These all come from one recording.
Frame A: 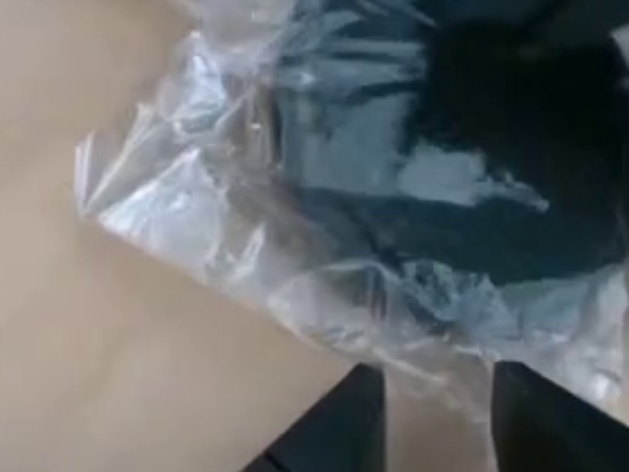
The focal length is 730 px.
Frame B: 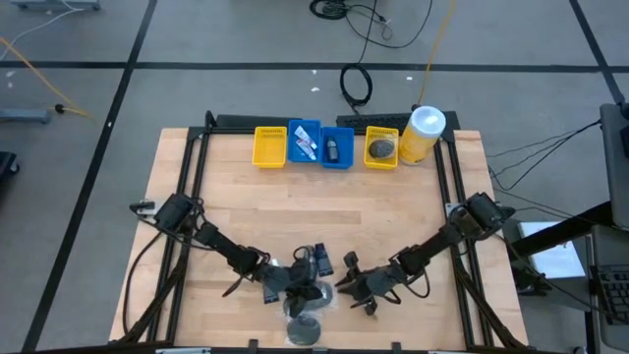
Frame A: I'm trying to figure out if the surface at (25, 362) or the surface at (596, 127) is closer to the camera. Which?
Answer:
surface at (25, 362)
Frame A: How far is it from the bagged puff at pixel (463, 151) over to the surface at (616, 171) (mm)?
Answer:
31
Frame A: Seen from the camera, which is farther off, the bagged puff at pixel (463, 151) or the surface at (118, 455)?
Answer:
bagged puff at pixel (463, 151)
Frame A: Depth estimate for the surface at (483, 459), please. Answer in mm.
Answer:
106
